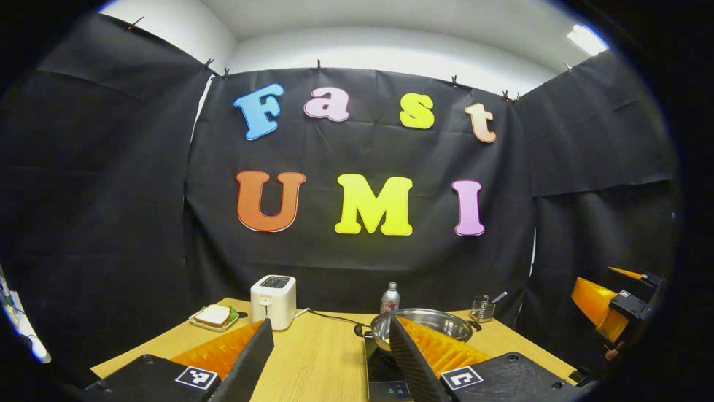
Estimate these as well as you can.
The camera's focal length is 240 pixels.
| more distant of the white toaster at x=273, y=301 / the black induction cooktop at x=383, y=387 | white toaster |
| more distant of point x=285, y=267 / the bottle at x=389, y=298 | point x=285, y=267 |
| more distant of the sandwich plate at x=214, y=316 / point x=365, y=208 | point x=365, y=208 |
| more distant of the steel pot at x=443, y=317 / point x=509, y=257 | point x=509, y=257 |
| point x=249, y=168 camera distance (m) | 0.971 |
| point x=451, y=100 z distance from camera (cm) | 119.6 |
